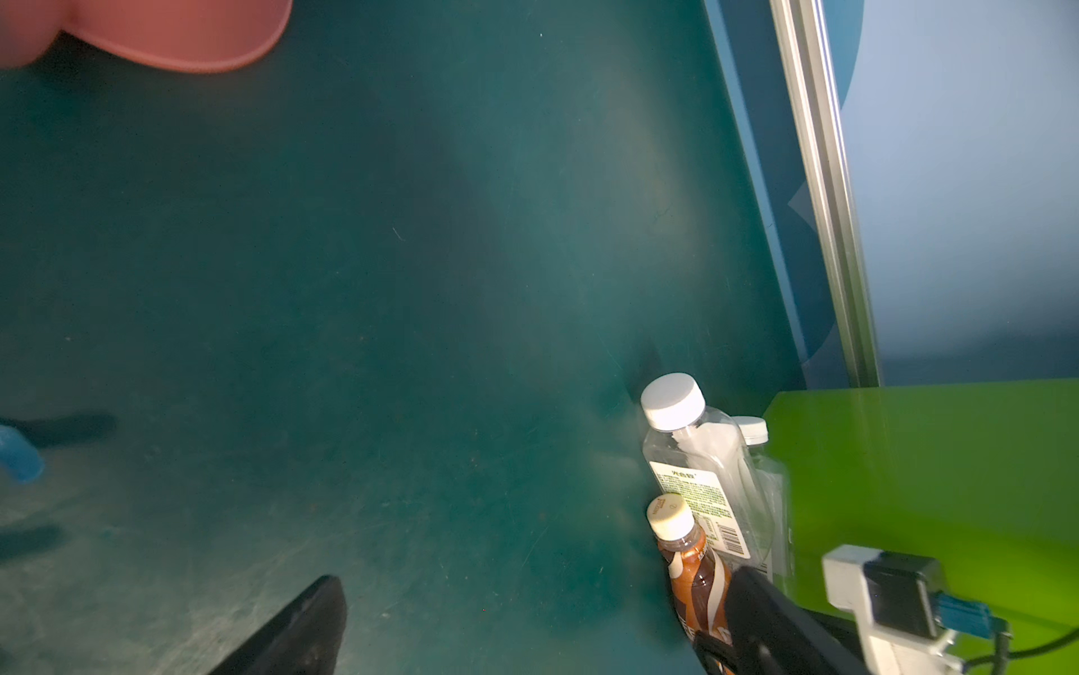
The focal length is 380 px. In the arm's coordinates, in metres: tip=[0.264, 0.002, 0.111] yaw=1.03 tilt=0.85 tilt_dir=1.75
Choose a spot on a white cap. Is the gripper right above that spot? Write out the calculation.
White cap: pixel (672, 399)
Spot straight below the gripper: (382, 496)
Error right in the picture ≈ 0.177 m
Error up in the picture ≈ 0.036 m
Picture right, in the arm's axes = (cos(yaw), sin(yaw)) = (cos(1.03), sin(1.03)) = (0.515, 0.857)
Picture up, in the arm's axes = (-sin(yaw), cos(yaw)) = (-0.857, 0.515)
Move = error right · picture right + error up · picture up = 0.177 · (0.515, 0.857) + 0.036 · (-0.857, 0.515) = (0.060, 0.170) m
Target = tip + move = (0.264, 0.002) + (0.060, 0.170) = (0.324, 0.172) m
Distance to move = √(0.060² + 0.170²) = 0.180 m
Lined up (within 0.02 m)? 0.180 ≥ 0.02, so no
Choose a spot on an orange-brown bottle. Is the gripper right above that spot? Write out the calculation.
Orange-brown bottle: pixel (698, 572)
Spot straight below the gripper: (382, 496)
Error right in the picture ≈ 0.207 m
Error up in the picture ≈ -0.079 m
Picture right, in the arm's axes = (cos(yaw), sin(yaw)) = (cos(1.03), sin(1.03)) = (0.515, 0.857)
Picture up, in the arm's axes = (-sin(yaw), cos(yaw)) = (-0.857, 0.515)
Move = error right · picture right + error up · picture up = 0.207 · (0.515, 0.857) + (-0.079) · (-0.857, 0.515) = (0.174, 0.137) m
Target = tip + move = (0.264, 0.002) + (0.174, 0.137) = (0.438, 0.139) m
Distance to move = √(0.174² + 0.137²) = 0.221 m
Lined up (within 0.02 m)? 0.221 ≥ 0.02, so no
